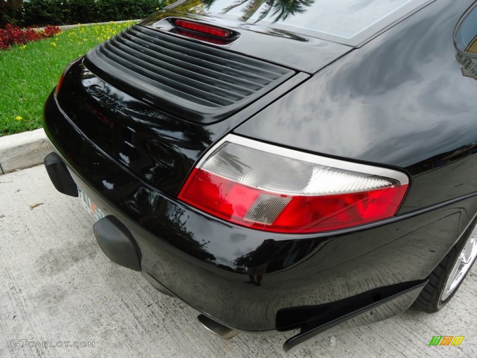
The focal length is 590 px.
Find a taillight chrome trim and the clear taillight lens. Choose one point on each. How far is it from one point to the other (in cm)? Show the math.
Taillight chrome trim: at (308, 158), depth ≈ 139.1 cm
Clear taillight lens: at (290, 188), depth ≈ 139.1 cm
Difference across the image ≈ 8.3 cm
Depth difference = 139.1 − 139.1 = 0.0 cm
Straight-line distance = √(difference across the image² + depth difference²) = √(8.3² + 0.0²) = 8.3 cm
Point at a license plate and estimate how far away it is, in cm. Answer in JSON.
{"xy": [90, 205], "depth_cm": 184.4}
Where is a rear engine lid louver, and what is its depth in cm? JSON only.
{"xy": [182, 73], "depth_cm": 165.9}
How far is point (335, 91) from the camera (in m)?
1.47
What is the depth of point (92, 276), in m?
2.12
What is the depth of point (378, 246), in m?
1.46
